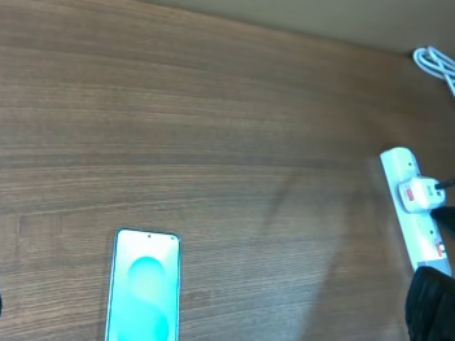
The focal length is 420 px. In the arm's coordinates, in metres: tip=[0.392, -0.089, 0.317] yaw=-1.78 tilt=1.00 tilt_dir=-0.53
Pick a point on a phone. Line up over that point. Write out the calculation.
Phone: at (144, 298)
Where the gripper would land: (34, 331)
Gap right in the image ≈ 0.095 m
Gap up in the image ≈ 0.033 m
Image right, in the arm's axes = (cos(yaw), sin(yaw)) = (cos(-1.78), sin(-1.78)) = (-0.208, -0.978)
Image up, in the arm's axes = (-sin(yaw), cos(yaw)) = (0.978, -0.208)
Move = gap right × image right + gap up × image up = 0.095 × (-0.208, -0.978) + 0.033 × (0.978, -0.208) = (0.013, -0.100) m
New position = tip + move = (0.392, -0.089) + (0.013, -0.100) = (0.405, -0.189) m
Distance to move = √(0.013² + (-0.100)²) = 0.101 m
Lined up before the move (within 0.02 m)? 0.101 ≥ 0.02, so no
